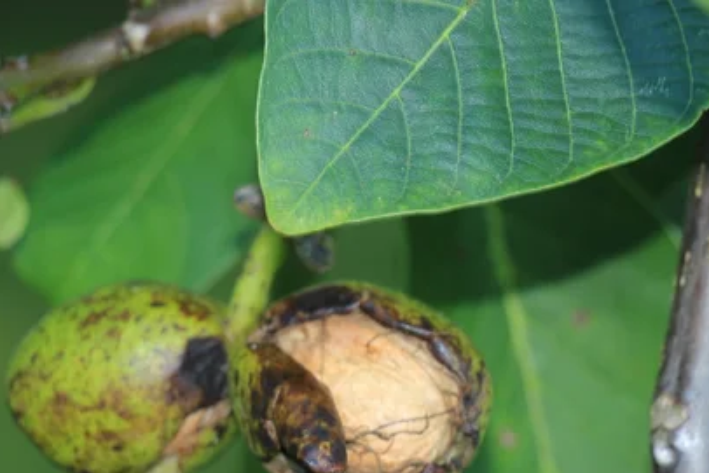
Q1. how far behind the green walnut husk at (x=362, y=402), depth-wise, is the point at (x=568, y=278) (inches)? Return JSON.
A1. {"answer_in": 4.2}

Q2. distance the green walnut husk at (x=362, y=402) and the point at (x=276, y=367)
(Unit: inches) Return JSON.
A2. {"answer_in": 0.7}

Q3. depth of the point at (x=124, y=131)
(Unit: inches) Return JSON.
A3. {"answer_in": 21.4}

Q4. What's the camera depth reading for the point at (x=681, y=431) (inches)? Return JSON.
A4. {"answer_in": 16.9}

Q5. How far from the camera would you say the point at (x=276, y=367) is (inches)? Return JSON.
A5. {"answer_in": 16.4}

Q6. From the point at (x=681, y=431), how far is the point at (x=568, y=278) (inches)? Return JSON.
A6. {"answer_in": 3.9}

